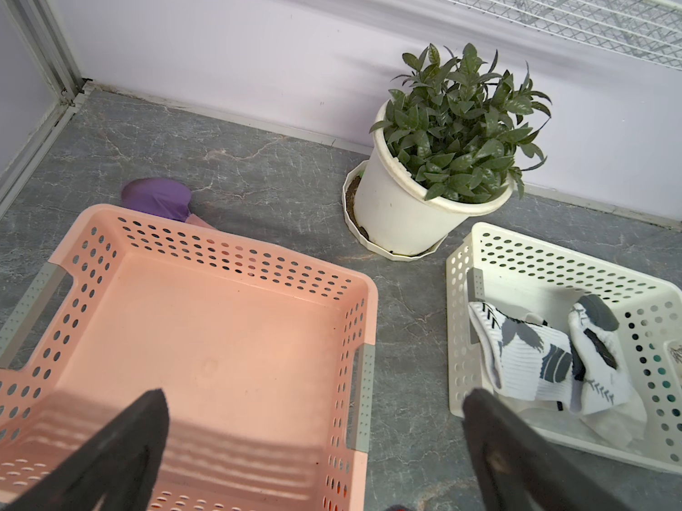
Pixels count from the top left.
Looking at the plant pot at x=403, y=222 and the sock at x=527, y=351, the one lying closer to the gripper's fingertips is the plant pot.
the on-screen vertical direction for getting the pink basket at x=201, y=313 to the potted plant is up
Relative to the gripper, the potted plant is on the right.
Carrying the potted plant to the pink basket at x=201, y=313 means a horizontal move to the left in the frame.
